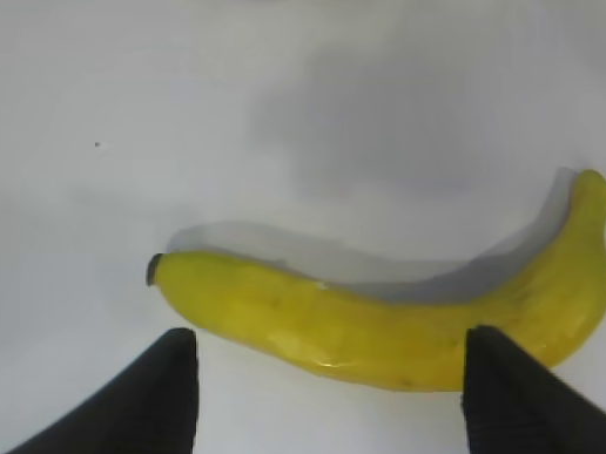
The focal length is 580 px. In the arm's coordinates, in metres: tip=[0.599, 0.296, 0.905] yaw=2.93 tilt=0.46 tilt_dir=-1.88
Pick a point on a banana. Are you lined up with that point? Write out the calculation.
Banana: pixel (391, 329)
Where the gripper would land: (315, 322)
Gap right in the image ~ 0.028 m
Gap up in the image ~ -0.003 m
Image right, in the arm's axes = (cos(yaw), sin(yaw)) = (cos(2.93), sin(2.93)) = (-0.978, 0.210)
Image up, in the arm's axes = (-sin(yaw), cos(yaw)) = (-0.210, -0.978)
Move = gap right * image right + gap up * image up = 0.028 * (-0.978, 0.210) + (-0.003) * (-0.210, -0.978) = (-0.027, 0.009) m
Target = tip + move = (0.599, 0.296) + (-0.027, 0.009) = (0.572, 0.305) m
Distance to move = sqrt((-0.027)**2 + 0.009**2) = 0.028 m
Lined up (within 0.02 m)? 0.028 >= 0.02, so no
